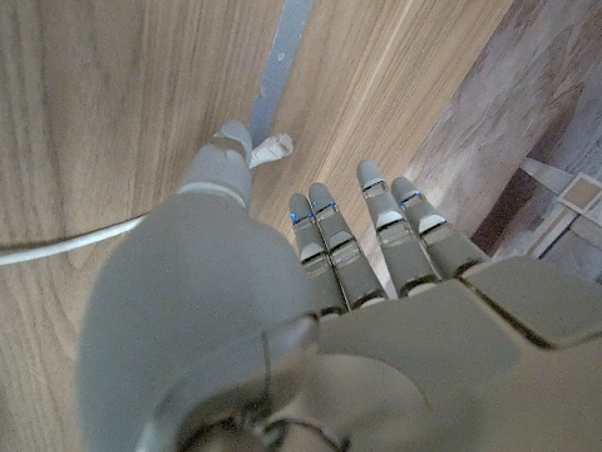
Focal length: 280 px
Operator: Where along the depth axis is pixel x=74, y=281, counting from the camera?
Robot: Looks like 0.204 m.
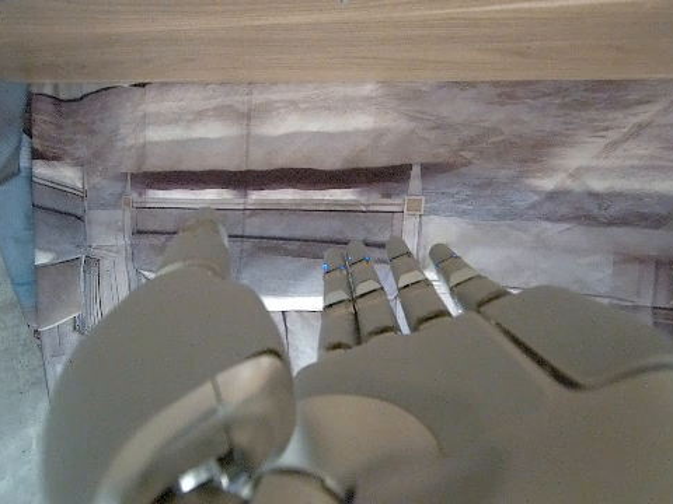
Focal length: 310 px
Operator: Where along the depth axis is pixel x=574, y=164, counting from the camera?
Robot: Looks like 0.433 m.
